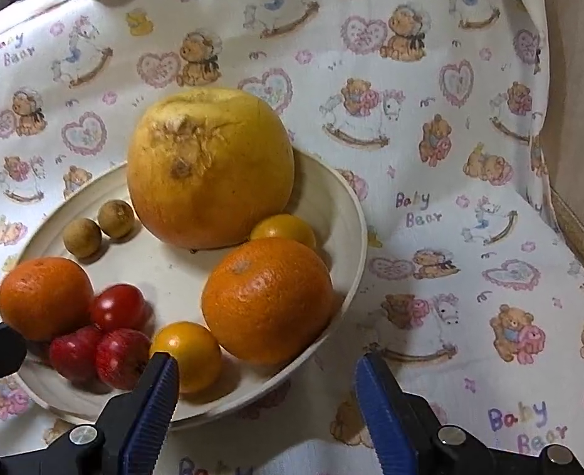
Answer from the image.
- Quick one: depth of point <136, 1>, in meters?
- Around 0.187 m.
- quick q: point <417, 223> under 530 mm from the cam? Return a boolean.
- true
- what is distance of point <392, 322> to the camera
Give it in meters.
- Estimated at 0.175 m.
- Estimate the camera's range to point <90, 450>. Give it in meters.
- It's roughly 0.063 m from the lens.
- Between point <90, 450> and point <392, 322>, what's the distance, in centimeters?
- ~14.3 cm
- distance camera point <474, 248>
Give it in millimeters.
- Estimated at 225 mm.
